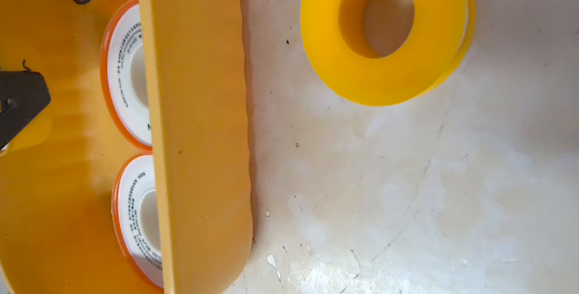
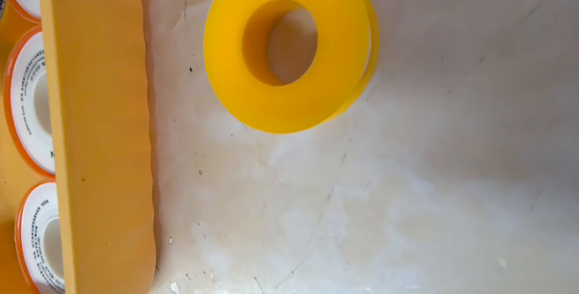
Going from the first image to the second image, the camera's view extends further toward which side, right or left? right
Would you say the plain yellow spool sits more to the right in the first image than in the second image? yes
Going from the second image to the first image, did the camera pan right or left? left
